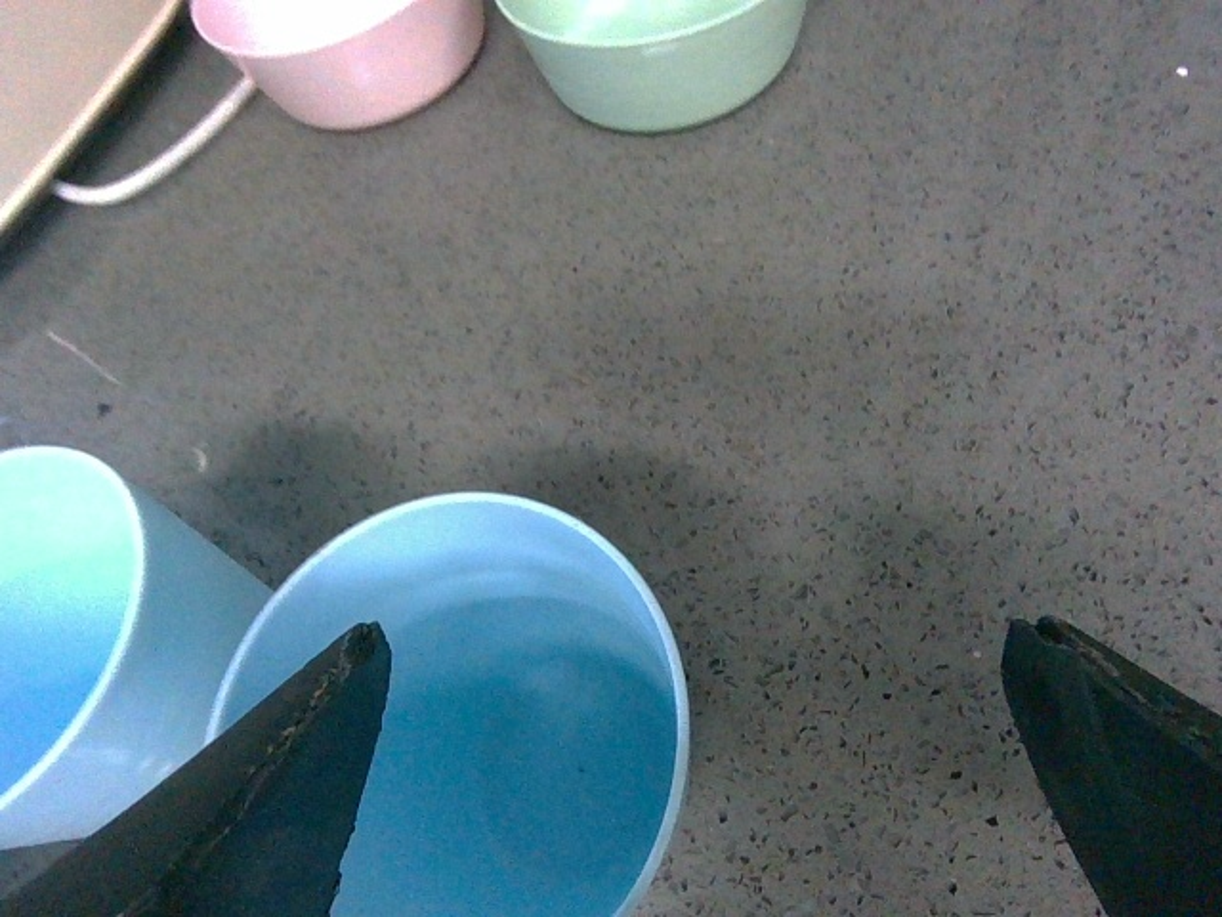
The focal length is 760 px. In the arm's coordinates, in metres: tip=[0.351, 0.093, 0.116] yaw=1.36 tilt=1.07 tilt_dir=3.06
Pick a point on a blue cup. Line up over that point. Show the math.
Blue cup: at (527, 774)
Where the gripper would land: (685, 666)
Offset right in the image ≈ -0.051 m
Offset up in the image ≈ -0.002 m
Image right, in the arm's axes = (cos(yaw), sin(yaw)) = (cos(1.36), sin(1.36)) = (0.209, 0.978)
Image up, in the arm's axes = (-sin(yaw), cos(yaw)) = (-0.978, 0.209)
Move = offset right · image right + offset up · image up = -0.051 · (0.209, 0.978) + (-0.002) · (-0.978, 0.209) = (-0.009, -0.050) m
Goal = tip + move = (0.351, 0.093) + (-0.009, -0.050) = (0.342, 0.043) m
Length of the move = √((-0.009)² + (-0.050)²) = 0.051 m
Lined up before the move (within 0.02 m)? 0.051 ≥ 0.02, so no
